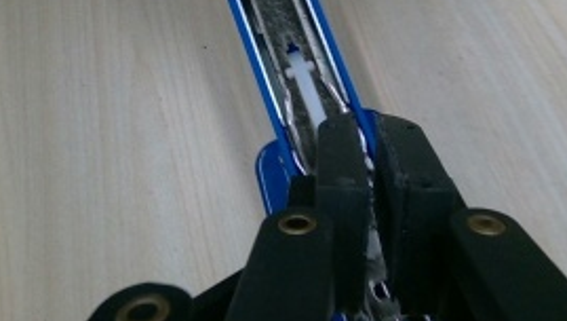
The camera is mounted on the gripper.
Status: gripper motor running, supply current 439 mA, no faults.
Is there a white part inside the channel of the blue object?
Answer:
Yes, there is a white part inside the channel.
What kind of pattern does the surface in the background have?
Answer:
It has a pale wood-grain pattern.
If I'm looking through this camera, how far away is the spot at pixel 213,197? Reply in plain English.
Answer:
It's 16.3 cm away.
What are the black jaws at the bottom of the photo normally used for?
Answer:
They are normally used for gripping and holding objects.
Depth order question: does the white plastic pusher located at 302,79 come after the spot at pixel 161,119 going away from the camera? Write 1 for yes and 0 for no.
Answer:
0
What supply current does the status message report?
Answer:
The reported supply current is 439 mA.
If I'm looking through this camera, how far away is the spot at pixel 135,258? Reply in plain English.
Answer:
The depth is 16.1 cm.
